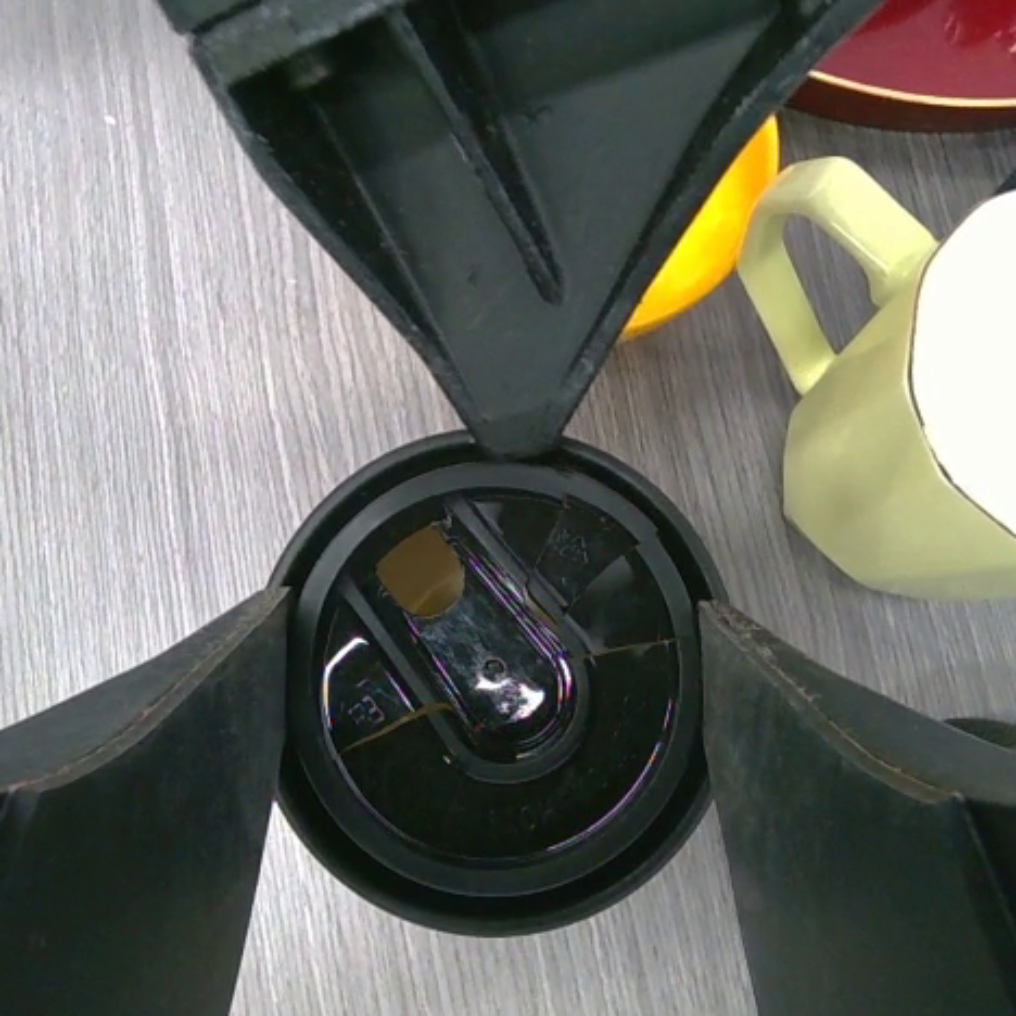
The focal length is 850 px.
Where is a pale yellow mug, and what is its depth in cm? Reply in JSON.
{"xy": [982, 413], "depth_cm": 15.9}
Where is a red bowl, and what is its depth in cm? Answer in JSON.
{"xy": [958, 55], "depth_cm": 29.2}
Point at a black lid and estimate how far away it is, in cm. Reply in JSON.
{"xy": [493, 715], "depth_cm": 13.9}
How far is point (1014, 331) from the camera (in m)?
0.162
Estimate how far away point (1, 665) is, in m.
0.258
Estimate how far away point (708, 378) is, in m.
0.277
